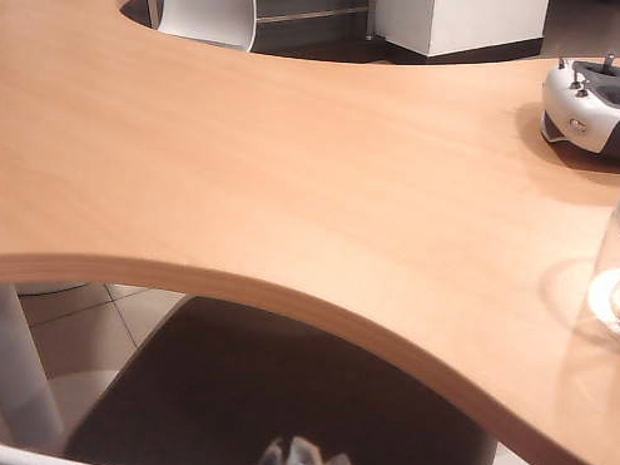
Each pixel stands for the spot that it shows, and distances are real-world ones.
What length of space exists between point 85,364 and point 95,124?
978 millimetres

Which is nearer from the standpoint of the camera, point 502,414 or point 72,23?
point 502,414

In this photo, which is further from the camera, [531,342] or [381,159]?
[381,159]

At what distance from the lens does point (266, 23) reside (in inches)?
134.68

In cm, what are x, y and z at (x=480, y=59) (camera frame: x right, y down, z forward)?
(110.3, -111.9, 366.4)

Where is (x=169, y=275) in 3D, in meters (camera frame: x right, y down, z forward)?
(-0.096, 0.029, 0.394)

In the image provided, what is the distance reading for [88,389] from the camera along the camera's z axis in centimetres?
134.1

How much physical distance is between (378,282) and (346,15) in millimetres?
3586

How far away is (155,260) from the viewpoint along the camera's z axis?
0.393 metres

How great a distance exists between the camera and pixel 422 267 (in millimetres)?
377

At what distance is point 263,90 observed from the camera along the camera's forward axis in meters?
0.690

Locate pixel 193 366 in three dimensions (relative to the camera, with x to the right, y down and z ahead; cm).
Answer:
(-14.3, 16.5, 70.3)

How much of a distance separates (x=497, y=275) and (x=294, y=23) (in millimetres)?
3404

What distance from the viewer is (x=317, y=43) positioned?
365.3cm

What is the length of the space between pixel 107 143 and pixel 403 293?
34.9 cm

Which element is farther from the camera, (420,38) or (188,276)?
(420,38)

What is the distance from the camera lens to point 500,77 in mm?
732

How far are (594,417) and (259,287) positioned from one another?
0.208 metres

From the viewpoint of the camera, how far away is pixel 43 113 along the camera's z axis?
0.626m

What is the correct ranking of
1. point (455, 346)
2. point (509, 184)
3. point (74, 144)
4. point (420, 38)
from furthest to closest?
point (420, 38), point (74, 144), point (509, 184), point (455, 346)

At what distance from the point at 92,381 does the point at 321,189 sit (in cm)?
109.9

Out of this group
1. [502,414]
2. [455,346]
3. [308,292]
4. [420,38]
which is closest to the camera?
[502,414]

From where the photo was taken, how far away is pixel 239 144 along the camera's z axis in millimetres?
554
